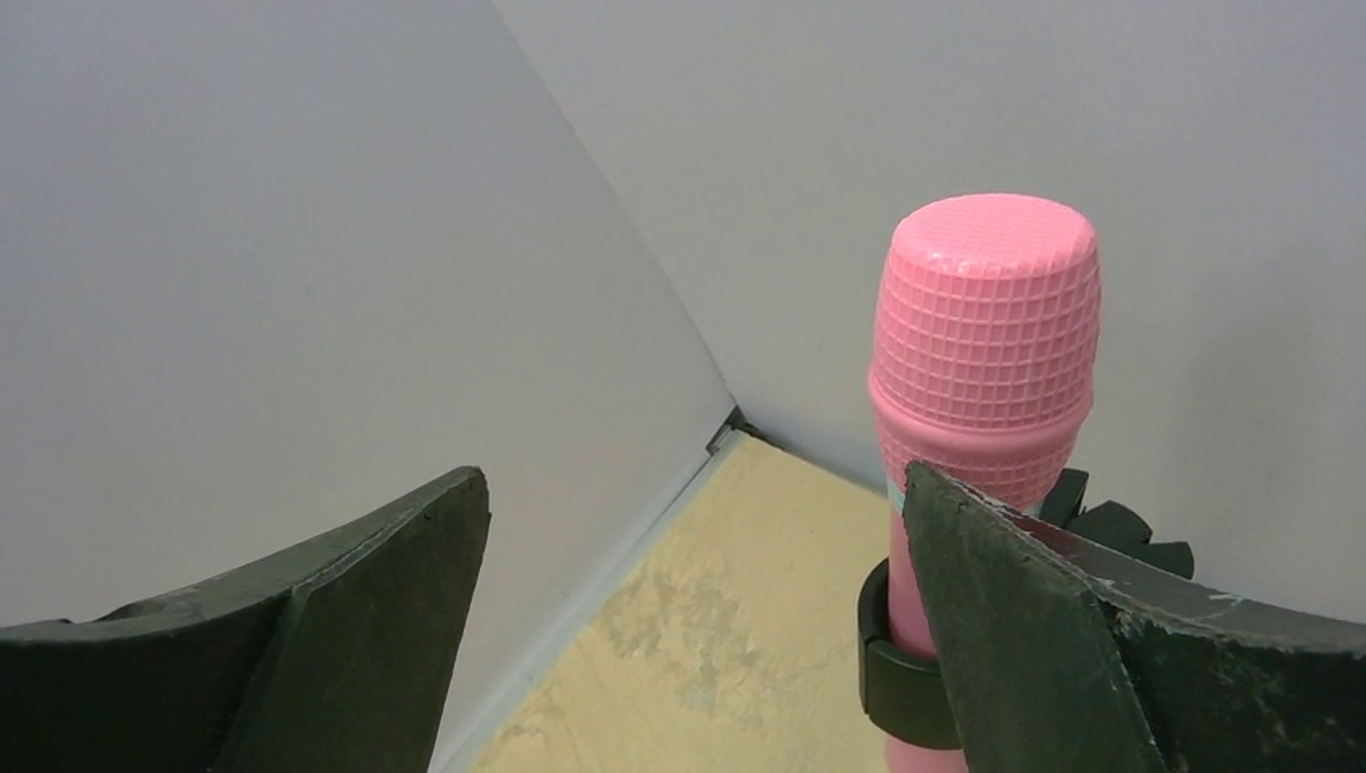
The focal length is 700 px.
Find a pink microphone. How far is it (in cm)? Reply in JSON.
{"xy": [988, 297], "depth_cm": 11.3}
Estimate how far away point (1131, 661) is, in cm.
7.2
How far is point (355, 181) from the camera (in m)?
0.466
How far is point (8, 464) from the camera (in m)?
0.391
